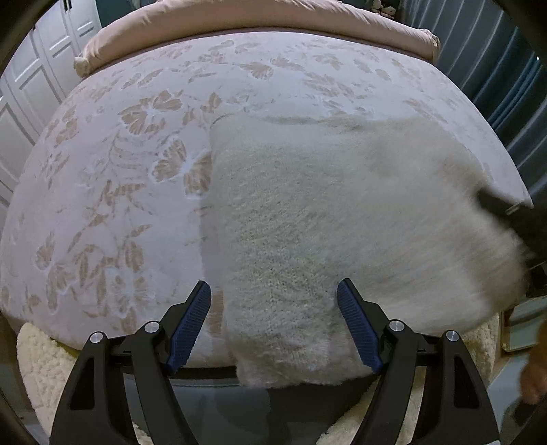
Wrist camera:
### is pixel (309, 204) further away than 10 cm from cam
yes

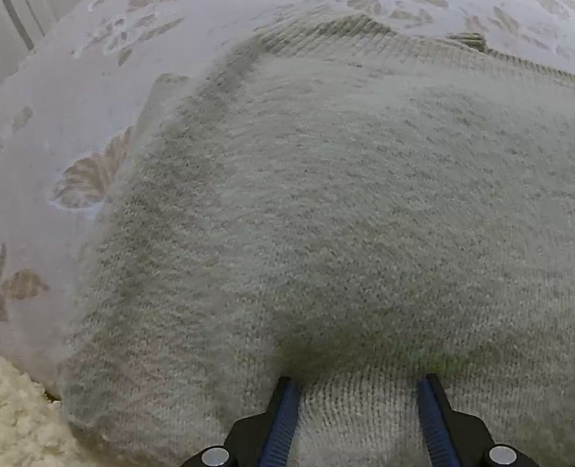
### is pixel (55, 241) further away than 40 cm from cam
no

